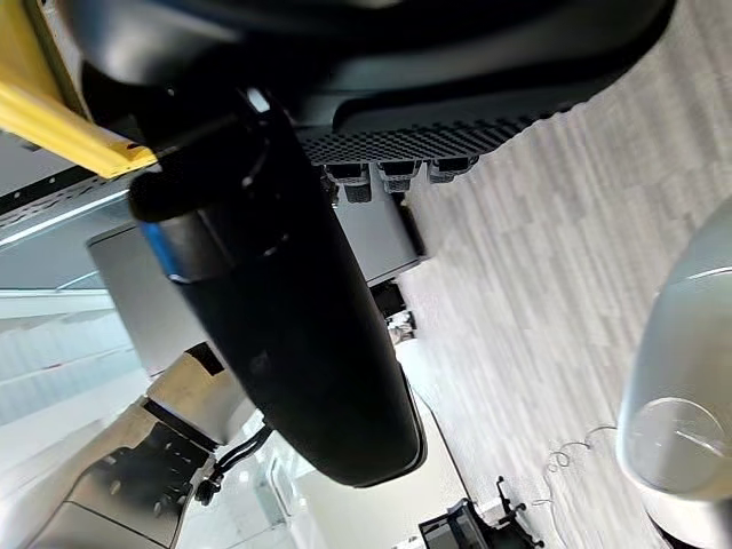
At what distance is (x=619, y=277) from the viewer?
2.815 feet

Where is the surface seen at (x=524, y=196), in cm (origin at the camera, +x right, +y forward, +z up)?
(49.3, 108.3, 28.2)

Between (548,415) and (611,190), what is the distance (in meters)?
1.055

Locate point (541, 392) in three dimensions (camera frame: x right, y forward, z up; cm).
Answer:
(73.3, 145.4, -44.5)

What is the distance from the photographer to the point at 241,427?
0.241 m

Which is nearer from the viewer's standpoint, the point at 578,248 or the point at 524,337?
the point at 578,248

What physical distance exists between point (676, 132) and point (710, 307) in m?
0.630

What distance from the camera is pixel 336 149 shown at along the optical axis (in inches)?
2.76

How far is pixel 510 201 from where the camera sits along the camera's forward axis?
1160 millimetres

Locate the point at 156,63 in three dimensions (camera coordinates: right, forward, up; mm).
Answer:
(-25, 41, 27)

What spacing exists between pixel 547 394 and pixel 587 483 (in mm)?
383

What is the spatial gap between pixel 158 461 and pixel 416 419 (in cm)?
20.8

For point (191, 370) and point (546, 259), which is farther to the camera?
point (546, 259)

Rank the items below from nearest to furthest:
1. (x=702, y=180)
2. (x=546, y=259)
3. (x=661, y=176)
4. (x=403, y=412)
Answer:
(x=403, y=412)
(x=702, y=180)
(x=661, y=176)
(x=546, y=259)

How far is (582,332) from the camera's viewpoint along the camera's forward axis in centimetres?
106.8

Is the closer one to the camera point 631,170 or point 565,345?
point 631,170

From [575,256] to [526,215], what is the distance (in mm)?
211

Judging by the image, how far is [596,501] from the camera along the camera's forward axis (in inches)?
54.11

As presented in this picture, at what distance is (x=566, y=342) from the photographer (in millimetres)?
1165

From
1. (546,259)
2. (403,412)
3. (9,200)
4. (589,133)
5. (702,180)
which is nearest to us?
(403,412)

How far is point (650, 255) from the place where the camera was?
0.752 m

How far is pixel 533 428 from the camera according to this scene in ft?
5.438

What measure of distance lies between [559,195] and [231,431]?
993 millimetres
